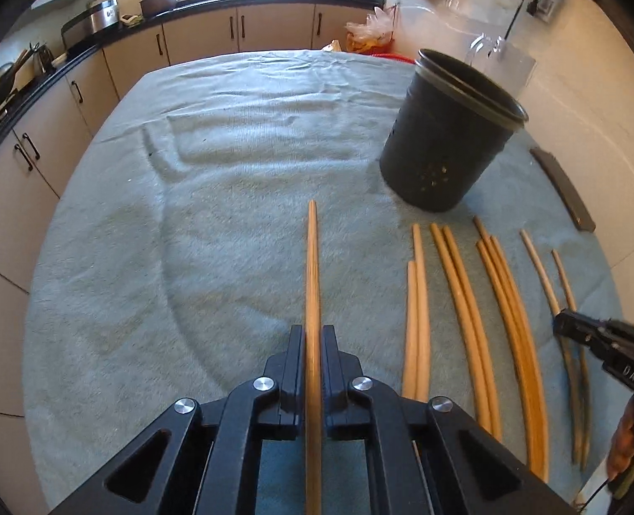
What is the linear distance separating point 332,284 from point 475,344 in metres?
0.097

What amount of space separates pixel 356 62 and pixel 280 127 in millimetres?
259

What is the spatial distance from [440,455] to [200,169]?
21.5cm

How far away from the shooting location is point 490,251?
16.7 cm

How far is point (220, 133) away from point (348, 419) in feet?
0.752

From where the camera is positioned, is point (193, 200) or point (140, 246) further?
point (193, 200)

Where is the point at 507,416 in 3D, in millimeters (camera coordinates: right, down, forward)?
(128, 103, 110)

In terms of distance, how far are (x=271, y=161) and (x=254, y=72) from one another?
0.206 meters

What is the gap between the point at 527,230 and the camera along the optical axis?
192mm

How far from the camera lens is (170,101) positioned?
229 millimetres

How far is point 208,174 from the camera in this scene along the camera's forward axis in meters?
0.173

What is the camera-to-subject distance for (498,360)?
129 millimetres

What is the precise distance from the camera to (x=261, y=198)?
0.548ft

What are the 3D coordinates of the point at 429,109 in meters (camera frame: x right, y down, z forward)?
(0.065, -0.086, 0.120)

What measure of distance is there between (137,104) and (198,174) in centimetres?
20.8

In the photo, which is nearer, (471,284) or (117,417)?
(117,417)

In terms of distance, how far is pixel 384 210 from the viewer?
17.4 cm

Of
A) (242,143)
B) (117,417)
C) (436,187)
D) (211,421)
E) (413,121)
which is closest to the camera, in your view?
(211,421)

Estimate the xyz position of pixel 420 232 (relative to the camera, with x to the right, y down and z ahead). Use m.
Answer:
(0.073, -0.018, 0.169)

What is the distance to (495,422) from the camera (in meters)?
0.103

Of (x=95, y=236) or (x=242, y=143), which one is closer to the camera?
(x=95, y=236)

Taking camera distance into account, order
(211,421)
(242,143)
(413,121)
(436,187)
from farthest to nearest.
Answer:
(242,143) > (436,187) > (413,121) > (211,421)

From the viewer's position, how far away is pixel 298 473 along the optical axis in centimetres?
9.2
